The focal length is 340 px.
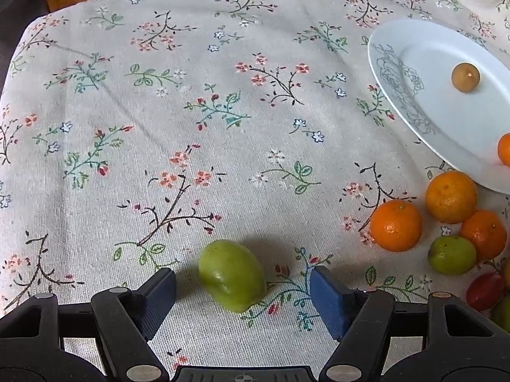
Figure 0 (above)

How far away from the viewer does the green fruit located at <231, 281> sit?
14.8 cm.
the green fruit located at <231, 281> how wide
3.5 cm.
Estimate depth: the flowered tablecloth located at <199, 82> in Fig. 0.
23.4 cm.
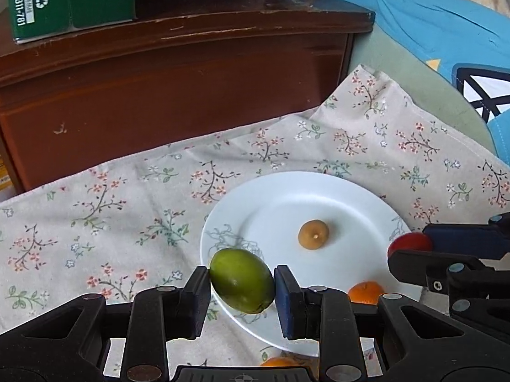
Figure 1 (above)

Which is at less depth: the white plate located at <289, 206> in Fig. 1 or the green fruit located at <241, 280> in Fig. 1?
The green fruit.
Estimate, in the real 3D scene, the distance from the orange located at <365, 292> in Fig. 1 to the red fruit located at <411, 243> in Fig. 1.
9.0 cm.
